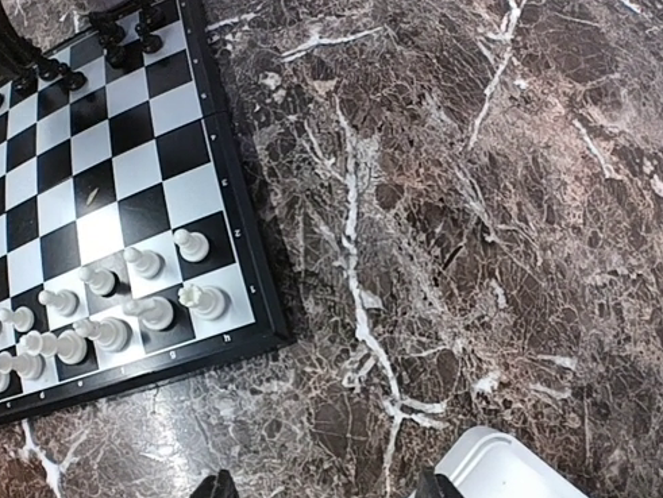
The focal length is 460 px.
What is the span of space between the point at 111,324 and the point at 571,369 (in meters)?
0.245

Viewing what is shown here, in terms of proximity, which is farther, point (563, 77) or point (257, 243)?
point (563, 77)

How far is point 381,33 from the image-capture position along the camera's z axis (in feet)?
0.941

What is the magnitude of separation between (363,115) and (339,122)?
0.015 metres

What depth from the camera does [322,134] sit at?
270 mm

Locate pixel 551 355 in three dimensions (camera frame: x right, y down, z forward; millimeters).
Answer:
(116, 55, 220)

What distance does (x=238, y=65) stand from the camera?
0.962ft

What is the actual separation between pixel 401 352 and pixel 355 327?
0.089ft

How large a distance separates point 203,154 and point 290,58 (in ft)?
0.300

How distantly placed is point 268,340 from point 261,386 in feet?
0.093

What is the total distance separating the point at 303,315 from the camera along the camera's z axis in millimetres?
242

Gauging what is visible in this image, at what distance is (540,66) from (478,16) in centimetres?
5.7

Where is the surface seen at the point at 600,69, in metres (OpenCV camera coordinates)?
(0.182, -0.122, 0.262)

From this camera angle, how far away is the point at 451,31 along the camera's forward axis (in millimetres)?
281

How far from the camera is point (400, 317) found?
0.235 metres

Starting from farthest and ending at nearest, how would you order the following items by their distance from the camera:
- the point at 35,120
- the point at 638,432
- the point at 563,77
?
1. the point at 35,120
2. the point at 563,77
3. the point at 638,432

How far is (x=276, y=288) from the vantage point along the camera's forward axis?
0.774 ft

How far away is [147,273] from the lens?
23.7cm

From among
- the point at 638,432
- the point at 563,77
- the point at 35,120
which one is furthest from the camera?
the point at 35,120

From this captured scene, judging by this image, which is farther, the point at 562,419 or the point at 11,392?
the point at 11,392

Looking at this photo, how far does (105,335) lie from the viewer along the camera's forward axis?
0.729 feet

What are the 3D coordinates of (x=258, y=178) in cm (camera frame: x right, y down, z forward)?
(-4.3, -4.1, 26.7)

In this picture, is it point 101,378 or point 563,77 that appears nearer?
point 101,378
